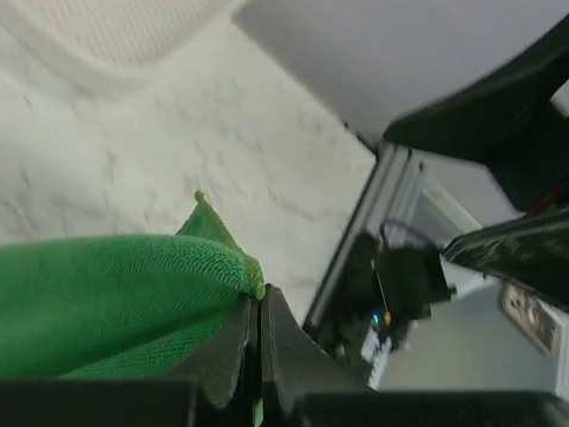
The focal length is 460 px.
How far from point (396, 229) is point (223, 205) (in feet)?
0.989

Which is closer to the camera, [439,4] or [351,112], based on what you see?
[439,4]

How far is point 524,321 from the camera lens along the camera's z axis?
83.1 centimetres

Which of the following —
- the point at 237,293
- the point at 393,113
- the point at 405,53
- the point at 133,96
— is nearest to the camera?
the point at 237,293

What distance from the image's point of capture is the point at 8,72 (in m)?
0.481

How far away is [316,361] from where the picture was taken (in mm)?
84

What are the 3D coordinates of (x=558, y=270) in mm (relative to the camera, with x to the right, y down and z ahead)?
(118, 25, 202)

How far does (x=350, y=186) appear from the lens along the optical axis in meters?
0.712

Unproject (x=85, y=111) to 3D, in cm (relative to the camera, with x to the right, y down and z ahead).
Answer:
(-22.4, -11.5, 51.4)

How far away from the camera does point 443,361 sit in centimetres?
69.7

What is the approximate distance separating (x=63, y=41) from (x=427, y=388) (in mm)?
630

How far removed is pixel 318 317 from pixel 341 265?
3.38 inches

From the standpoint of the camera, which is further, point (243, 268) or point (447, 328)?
point (447, 328)

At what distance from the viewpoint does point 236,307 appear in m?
0.119

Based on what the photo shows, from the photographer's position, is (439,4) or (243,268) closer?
(243,268)

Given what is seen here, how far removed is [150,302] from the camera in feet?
0.521

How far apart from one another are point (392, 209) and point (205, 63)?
36.1cm

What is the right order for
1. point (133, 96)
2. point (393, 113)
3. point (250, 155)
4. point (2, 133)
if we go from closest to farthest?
point (2, 133)
point (133, 96)
point (250, 155)
point (393, 113)

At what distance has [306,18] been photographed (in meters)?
0.710

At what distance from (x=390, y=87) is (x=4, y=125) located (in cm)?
54.3

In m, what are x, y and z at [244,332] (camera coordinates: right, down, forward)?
(-0.009, 0.026, 0.100)

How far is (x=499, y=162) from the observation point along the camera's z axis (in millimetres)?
271
